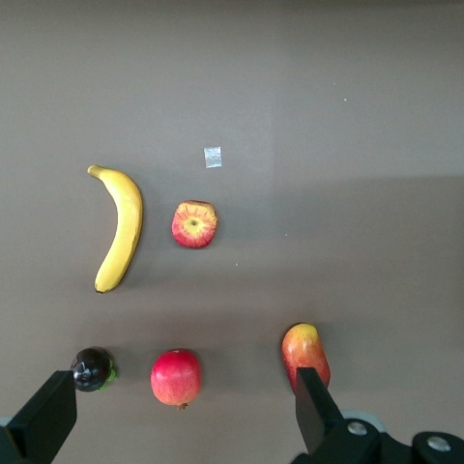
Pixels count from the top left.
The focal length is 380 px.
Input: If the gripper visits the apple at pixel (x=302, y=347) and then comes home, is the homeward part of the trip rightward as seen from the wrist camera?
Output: no
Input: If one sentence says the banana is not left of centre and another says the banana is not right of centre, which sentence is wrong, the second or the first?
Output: the first
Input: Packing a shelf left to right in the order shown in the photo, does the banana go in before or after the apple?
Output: before
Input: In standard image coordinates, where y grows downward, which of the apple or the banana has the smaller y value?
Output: the banana
